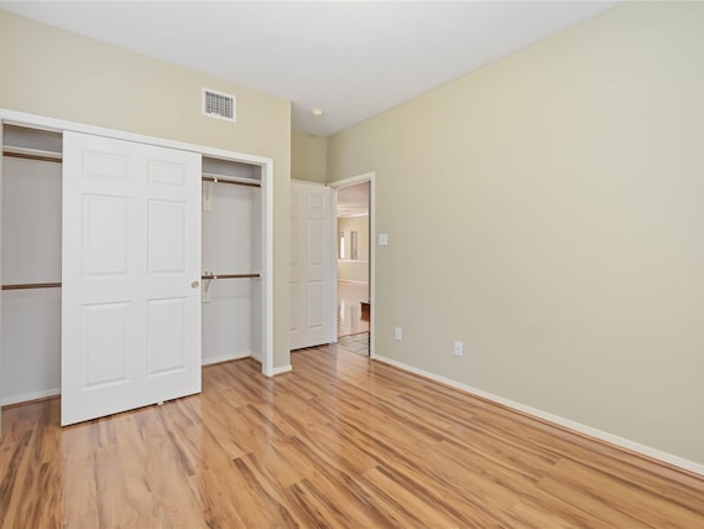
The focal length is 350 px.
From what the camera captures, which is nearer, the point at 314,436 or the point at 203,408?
the point at 314,436

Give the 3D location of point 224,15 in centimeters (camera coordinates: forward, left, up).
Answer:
(228, 84, 164)

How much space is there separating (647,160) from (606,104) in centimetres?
45

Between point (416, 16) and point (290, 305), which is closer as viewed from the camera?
point (416, 16)

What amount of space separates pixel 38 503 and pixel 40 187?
2279 mm

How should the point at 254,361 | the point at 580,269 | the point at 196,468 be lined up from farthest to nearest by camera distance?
the point at 254,361 > the point at 580,269 > the point at 196,468

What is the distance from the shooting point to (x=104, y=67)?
2.56m

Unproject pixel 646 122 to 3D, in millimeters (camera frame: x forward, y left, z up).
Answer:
(2079, -1766, 854)

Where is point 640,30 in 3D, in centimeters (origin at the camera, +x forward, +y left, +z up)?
(208, -173, 141)

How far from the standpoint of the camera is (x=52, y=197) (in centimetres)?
280

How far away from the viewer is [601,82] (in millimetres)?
2249

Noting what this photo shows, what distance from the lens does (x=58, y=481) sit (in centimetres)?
184

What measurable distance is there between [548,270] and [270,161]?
8.61ft

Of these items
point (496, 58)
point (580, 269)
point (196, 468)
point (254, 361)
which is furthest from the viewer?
point (254, 361)

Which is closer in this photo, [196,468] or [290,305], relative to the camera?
[196,468]

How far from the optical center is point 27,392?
2769 mm

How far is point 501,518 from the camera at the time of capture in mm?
1611

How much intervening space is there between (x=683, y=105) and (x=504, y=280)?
4.85 feet

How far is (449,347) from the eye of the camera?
3225mm

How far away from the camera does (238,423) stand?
97.8 inches

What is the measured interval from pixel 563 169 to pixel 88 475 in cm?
351

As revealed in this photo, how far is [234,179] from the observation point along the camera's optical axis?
11.5ft

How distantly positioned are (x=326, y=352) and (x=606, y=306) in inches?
115
